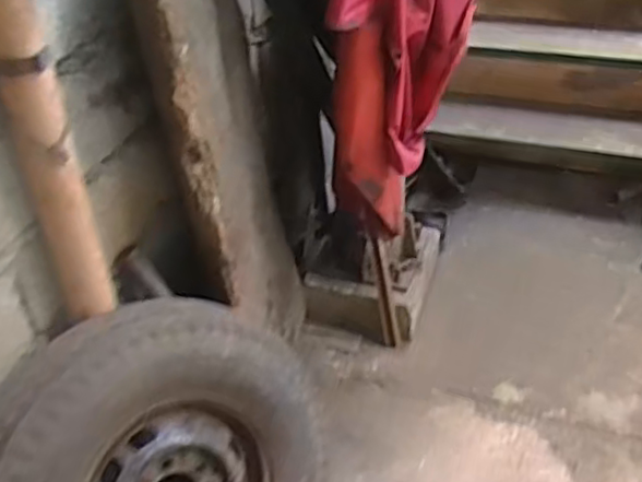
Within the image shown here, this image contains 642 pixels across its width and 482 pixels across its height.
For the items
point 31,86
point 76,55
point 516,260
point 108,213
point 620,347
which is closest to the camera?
point 31,86

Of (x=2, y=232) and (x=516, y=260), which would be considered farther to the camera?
(x=516, y=260)

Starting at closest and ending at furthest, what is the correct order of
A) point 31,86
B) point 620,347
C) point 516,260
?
point 31,86 < point 620,347 < point 516,260

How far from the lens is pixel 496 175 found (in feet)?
7.537

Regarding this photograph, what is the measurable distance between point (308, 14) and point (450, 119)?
0.739 meters

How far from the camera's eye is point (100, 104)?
127.9 cm

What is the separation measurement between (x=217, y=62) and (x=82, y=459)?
699mm

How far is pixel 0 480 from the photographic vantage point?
1.031 m

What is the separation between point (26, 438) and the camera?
105.6 cm

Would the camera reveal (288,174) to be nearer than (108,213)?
No

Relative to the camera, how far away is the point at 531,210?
7.477 feet

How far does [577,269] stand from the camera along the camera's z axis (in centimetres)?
206.5

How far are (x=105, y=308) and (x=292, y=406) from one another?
37.3 cm

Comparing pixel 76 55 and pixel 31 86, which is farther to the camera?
pixel 76 55

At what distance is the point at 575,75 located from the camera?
8.821ft

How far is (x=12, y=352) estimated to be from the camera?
119.6cm

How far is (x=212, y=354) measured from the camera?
1.235 metres

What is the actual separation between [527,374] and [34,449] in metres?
1.189

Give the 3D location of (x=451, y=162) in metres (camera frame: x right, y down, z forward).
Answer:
(0.402, -0.243, 2.246)

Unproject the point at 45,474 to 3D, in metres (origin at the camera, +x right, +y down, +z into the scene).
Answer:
(-0.400, 0.338, 1.076)

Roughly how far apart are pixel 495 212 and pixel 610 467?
880 millimetres

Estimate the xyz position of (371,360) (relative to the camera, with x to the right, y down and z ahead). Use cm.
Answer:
(13.0, 30.3, 189.0)

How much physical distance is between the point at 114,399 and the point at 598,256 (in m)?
1.474
